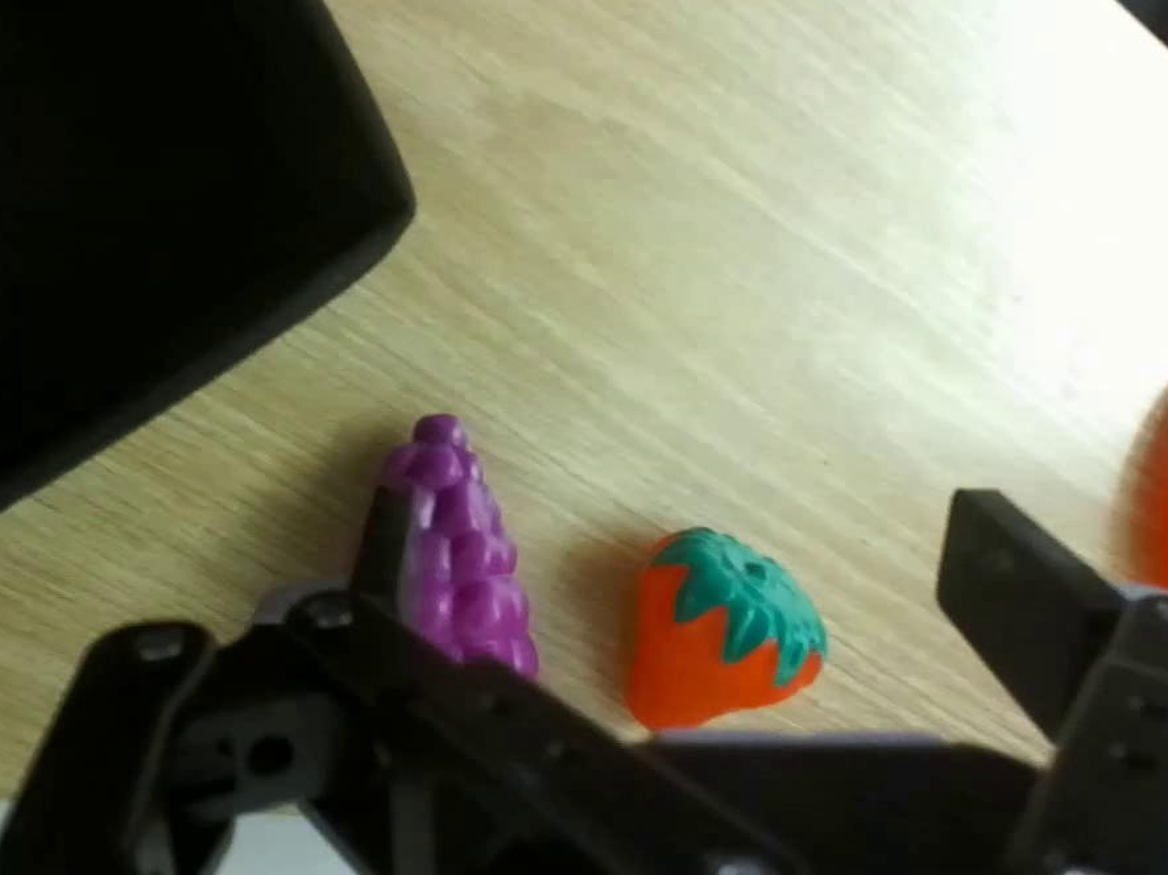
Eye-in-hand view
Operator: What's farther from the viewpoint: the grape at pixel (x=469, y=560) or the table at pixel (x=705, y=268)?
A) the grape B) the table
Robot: B)
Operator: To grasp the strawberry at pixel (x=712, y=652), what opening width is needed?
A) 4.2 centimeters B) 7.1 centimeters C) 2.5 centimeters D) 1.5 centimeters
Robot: A)
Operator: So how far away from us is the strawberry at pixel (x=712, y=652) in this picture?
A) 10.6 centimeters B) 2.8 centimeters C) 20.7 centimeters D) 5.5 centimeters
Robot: C)
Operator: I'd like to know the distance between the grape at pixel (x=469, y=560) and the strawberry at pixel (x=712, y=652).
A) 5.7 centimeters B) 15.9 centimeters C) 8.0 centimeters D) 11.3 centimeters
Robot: A)
